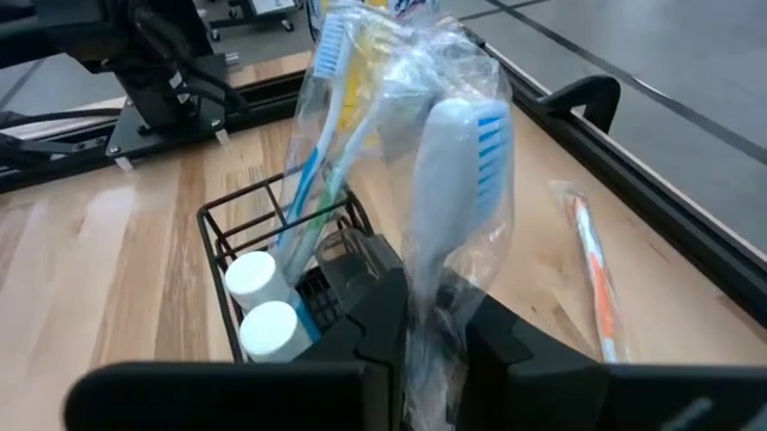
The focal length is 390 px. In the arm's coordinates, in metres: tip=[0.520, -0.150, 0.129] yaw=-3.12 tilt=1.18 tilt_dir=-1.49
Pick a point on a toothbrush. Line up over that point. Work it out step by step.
Toothbrush: pixel (453, 208)
Going straight down, the gripper lands: below the picture
Gap right in the picture ≈ 0.008 m
Gap up in the picture ≈ -0.009 m (as if seen from straight overhead; perspective puts the point's pixel above the landing spot)
Picture right, in the arm's axes = (cos(yaw), sin(yaw)) = (cos(-3.12), sin(-3.12)) = (-1.000, -0.022)
Picture up, in the arm's axes = (-sin(yaw), cos(yaw)) = (0.022, -1.000)
Move = gap right · picture right + gap up · picture up = 0.008 · (-1.000, -0.022) + (-0.009) · (0.022, -1.000) = (-0.008, 0.009) m
Target = tip + move = (0.520, -0.150) + (-0.008, 0.009) = (0.512, -0.141) m
Distance to move = √((-0.008)² + 0.009²) = 0.012 m
Lined up to begin with (within 0.02 m)? 0.012 < 0.02, so yes
